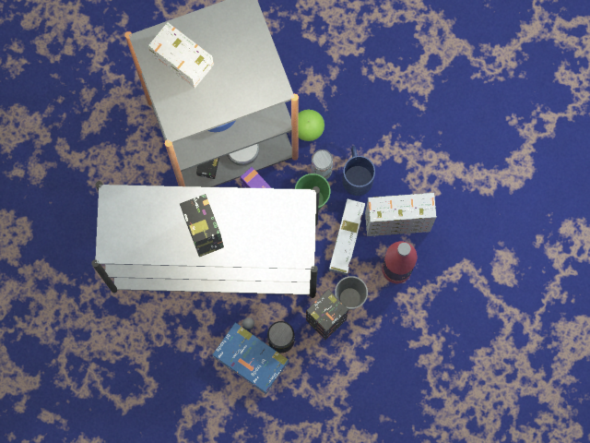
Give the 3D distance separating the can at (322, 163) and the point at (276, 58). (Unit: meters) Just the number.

0.50

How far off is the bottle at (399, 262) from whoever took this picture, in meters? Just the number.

4.14

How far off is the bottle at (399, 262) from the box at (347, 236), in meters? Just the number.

0.24

